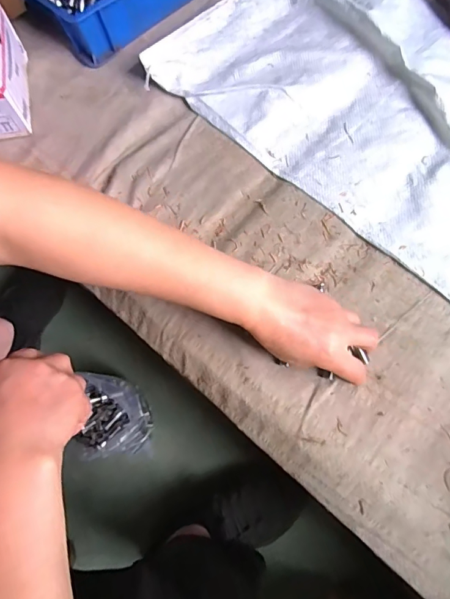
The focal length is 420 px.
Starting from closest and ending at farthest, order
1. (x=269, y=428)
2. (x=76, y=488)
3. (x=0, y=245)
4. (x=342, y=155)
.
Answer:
(x=0, y=245) < (x=269, y=428) < (x=342, y=155) < (x=76, y=488)

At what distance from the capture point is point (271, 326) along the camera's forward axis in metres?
0.346

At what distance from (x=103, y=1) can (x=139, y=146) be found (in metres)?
0.176

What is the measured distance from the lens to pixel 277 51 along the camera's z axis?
544 millimetres

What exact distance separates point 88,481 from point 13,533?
0.466 m

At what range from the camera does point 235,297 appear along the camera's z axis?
32.8 centimetres

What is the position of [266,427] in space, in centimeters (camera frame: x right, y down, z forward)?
(4.2, 12.4, 41.1)

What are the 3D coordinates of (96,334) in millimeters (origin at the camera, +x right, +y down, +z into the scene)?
(-222, 59, 758)

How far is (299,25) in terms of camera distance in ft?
1.836

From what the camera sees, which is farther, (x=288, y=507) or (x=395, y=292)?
(x=288, y=507)

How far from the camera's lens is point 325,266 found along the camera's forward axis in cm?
44.7

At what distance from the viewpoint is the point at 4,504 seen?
0.269 meters

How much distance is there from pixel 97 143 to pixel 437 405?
485 mm

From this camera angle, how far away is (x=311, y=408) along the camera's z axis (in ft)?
1.308

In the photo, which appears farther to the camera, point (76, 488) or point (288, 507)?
point (76, 488)

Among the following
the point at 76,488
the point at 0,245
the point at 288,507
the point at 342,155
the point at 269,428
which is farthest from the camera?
the point at 76,488

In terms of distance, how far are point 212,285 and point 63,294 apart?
0.513 metres

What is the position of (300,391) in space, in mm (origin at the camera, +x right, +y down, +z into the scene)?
(75, 89, 405)

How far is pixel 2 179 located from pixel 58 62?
0.418 m

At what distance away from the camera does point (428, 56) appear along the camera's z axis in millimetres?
510

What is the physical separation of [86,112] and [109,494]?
1.828 ft

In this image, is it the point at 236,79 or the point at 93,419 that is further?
the point at 93,419

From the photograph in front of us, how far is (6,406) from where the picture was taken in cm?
31.3
